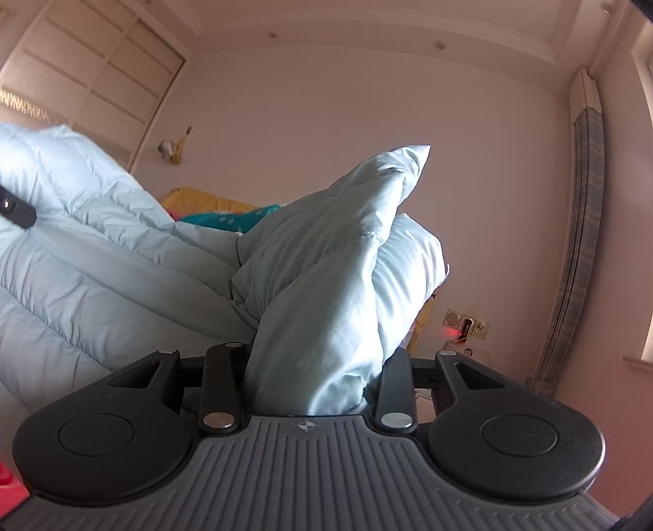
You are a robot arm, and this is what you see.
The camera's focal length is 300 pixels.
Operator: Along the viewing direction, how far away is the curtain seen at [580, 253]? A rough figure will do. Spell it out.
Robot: One hundred four centimetres.
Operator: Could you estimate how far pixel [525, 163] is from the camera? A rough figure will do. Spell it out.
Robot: One hundred thirty-six centimetres.
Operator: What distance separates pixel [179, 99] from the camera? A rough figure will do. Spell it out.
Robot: Two hundred thirteen centimetres.
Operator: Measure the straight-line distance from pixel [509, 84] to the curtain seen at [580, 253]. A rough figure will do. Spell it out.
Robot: One hundred sixteen centimetres.
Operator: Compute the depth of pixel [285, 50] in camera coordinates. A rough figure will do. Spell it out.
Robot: One hundred ninety centimetres.
